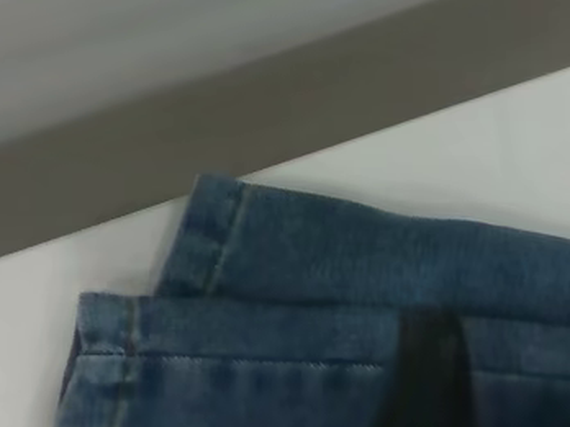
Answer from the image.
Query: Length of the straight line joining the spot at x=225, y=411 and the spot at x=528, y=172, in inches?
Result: roughly 5.1 in
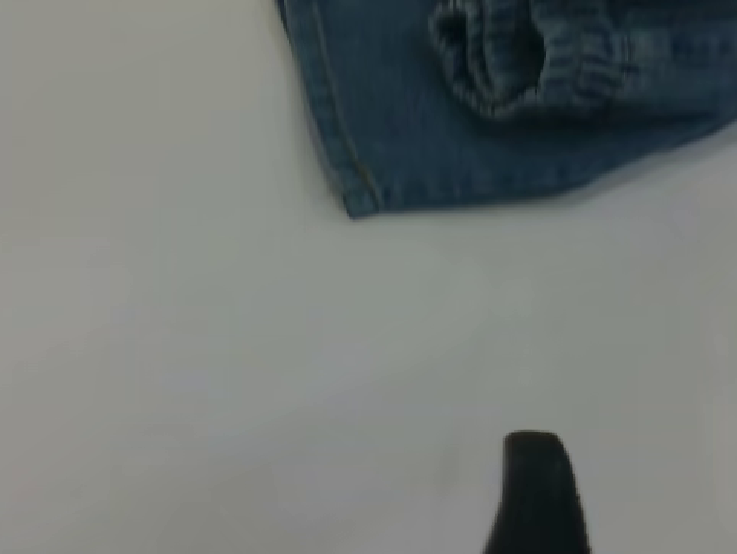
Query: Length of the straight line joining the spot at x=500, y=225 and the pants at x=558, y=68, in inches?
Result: roughly 3.6 in
